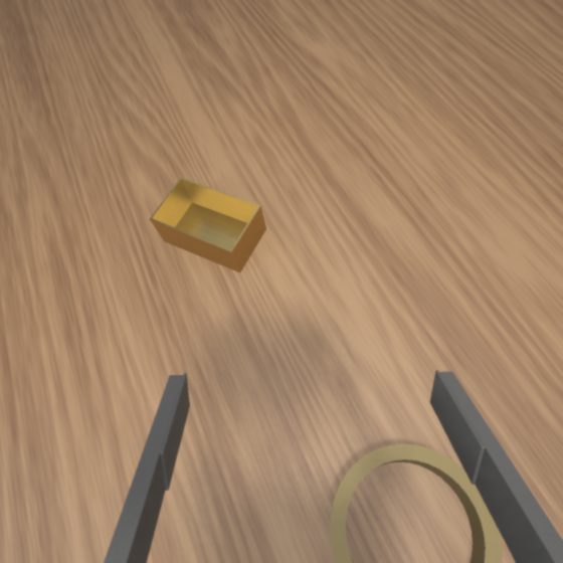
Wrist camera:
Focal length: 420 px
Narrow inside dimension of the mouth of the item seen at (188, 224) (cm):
4 cm
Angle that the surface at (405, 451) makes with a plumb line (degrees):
90°
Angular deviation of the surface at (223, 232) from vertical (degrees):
90°
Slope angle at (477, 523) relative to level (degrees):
89°
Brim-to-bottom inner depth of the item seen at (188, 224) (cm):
3 cm
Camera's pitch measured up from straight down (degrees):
28°
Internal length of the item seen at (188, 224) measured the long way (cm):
8 cm
